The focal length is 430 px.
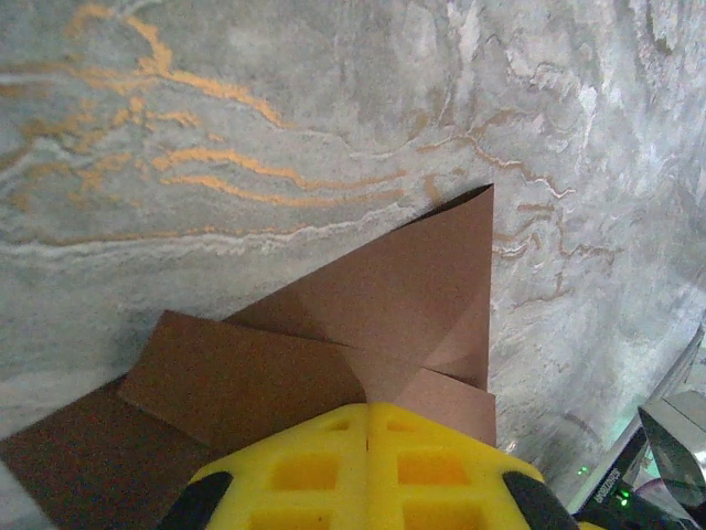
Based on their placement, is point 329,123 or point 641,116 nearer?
point 329,123

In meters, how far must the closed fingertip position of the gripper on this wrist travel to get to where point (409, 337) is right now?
0.02

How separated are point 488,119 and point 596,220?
0.285ft

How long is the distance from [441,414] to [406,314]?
3.8cm

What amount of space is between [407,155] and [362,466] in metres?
0.05

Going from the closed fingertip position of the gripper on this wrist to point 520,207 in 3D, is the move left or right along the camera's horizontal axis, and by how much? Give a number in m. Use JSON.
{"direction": "right", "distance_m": 0.041}

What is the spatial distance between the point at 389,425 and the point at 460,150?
0.183 feet

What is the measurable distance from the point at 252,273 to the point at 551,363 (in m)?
0.14

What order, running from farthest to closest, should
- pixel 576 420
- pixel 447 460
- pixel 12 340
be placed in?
1. pixel 576 420
2. pixel 447 460
3. pixel 12 340

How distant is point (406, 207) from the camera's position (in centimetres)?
8.2

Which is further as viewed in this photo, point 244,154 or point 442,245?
point 442,245

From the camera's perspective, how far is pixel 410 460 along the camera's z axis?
0.07 meters

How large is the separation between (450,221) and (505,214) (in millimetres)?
25

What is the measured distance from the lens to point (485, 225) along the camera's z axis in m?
0.10

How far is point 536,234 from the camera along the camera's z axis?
125 mm

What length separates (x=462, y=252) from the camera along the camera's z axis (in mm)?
98

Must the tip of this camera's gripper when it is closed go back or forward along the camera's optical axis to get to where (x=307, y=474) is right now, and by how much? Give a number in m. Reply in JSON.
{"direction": "back", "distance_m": 0.022}

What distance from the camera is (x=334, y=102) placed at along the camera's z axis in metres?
0.06

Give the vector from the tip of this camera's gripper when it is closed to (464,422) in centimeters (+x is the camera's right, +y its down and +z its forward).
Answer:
(2.9, 1.0, 3.0)

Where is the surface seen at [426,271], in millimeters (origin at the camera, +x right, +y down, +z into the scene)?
(14, 1, 91)

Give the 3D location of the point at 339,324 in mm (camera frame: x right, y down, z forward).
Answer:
(-3, 11, 78)

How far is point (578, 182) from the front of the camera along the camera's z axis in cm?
13.4

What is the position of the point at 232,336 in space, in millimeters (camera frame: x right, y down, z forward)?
(-19, 10, 64)

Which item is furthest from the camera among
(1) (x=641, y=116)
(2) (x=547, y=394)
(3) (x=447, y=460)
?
(2) (x=547, y=394)

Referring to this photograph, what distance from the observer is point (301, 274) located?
7.0 centimetres

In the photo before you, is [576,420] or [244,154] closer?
[244,154]

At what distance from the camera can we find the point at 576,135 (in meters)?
0.12
